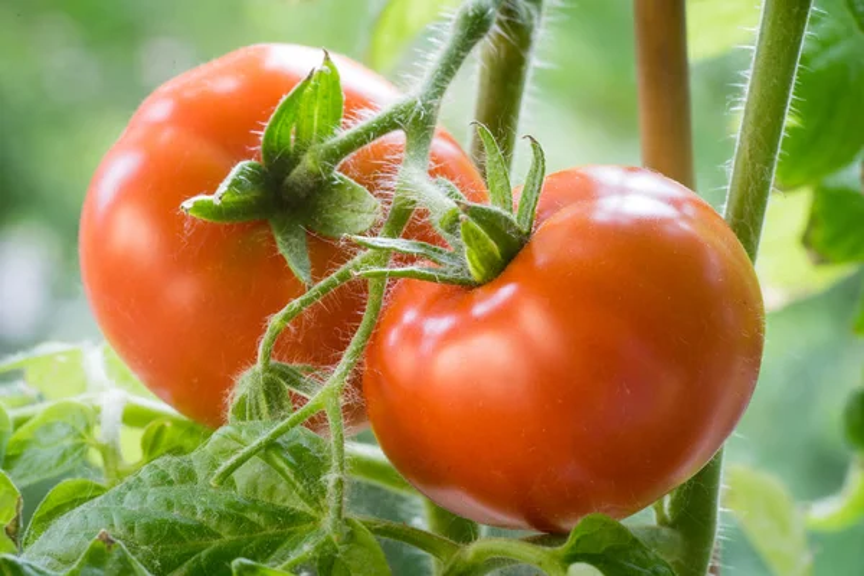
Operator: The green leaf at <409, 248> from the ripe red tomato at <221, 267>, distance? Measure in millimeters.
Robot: 51
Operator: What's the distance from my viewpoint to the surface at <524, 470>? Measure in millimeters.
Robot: 304
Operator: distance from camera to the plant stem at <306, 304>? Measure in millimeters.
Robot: 319
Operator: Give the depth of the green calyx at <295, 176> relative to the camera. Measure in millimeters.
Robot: 340
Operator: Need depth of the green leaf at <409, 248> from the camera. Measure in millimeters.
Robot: 308
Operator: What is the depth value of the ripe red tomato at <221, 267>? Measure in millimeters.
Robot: 342
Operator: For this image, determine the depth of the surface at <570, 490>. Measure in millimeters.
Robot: 307
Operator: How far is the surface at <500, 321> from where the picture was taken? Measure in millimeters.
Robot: 304
